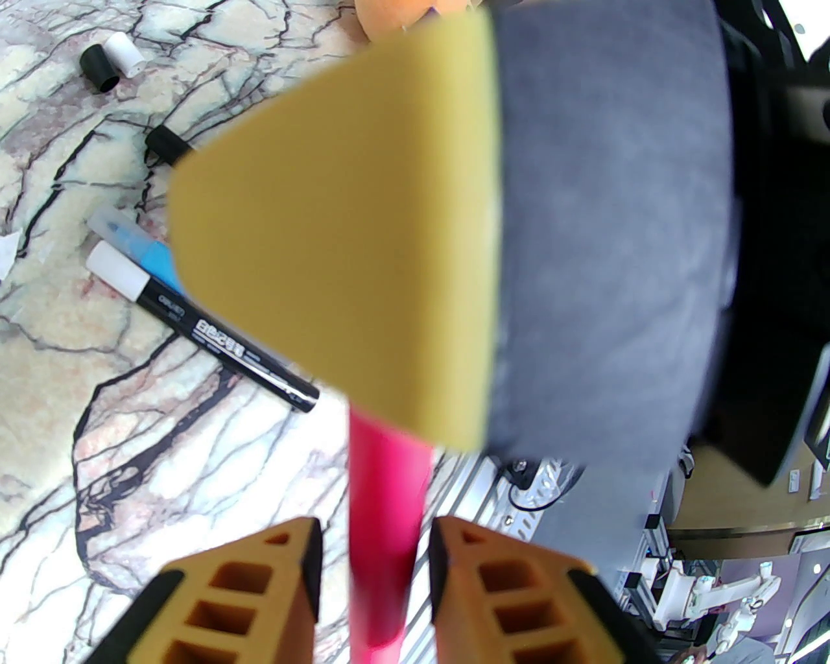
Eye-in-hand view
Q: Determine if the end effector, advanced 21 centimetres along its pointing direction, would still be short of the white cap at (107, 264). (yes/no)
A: No.
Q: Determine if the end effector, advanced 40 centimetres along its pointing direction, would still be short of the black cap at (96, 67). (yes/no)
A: No.
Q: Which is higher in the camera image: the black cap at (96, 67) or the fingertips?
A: The black cap at (96, 67).
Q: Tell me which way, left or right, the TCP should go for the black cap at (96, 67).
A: Left.
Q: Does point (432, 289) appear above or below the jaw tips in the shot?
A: Above.
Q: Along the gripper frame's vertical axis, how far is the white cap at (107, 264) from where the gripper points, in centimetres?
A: 2.8 centimetres up.
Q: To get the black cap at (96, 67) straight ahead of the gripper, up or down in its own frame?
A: Up.
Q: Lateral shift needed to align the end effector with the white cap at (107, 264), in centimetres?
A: 11.3 centimetres to the left.
